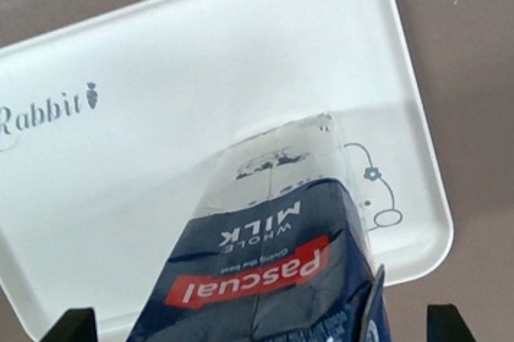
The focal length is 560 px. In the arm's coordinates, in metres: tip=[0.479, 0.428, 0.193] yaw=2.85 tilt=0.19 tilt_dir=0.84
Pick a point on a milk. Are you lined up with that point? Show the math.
Milk: pixel (266, 319)
Going straight down, the gripper lands at: (262, 315)
Offset right in the image ≈ 0.002 m
Offset up in the image ≈ 0.002 m
Image right, in the arm's axes = (cos(yaw), sin(yaw)) = (cos(2.85), sin(2.85)) = (-0.958, 0.287)
Image up, in the arm's axes = (-sin(yaw), cos(yaw)) = (-0.287, -0.958)
Move = offset right × image right + offset up × image up = 0.002 × (-0.958, 0.287) + 0.002 × (-0.287, -0.958) = (-0.002, -0.001) m
Goal = tip + move = (0.479, 0.428) + (-0.002, -0.001) = (0.477, 0.427) m
Length of the move = √((-0.002)² + (-0.001)²) = 0.002 m
Lined up (within 0.02 m)? 0.002 < 0.02, so yes
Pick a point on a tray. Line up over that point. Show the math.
Tray: pixel (168, 146)
Going straight down, the gripper lands at: (262, 315)
Offset right in the image ≈ -0.084 m
Offset up in the image ≈ -0.016 m (measured in the arm's xy plane; from this camera angle, the point appears above the landing spot)
Image right, in the arm's axes = (cos(yaw), sin(yaw)) = (cos(2.85), sin(2.85)) = (-0.958, 0.287)
Image up, in the arm's axes = (-sin(yaw), cos(yaw)) = (-0.287, -0.958)
Move = offset right × image right + offset up × image up = -0.084 × (-0.958, 0.287) + (-0.016) × (-0.287, -0.958) = (0.085, -0.009) m
Goal = tip + move = (0.479, 0.428) + (0.085, -0.009) = (0.564, 0.419) m
Length of the move = √(0.085² + (-0.009)²) = 0.085 m
Lined up to begin with (within 0.02 m)? 0.085 ≥ 0.02, so no
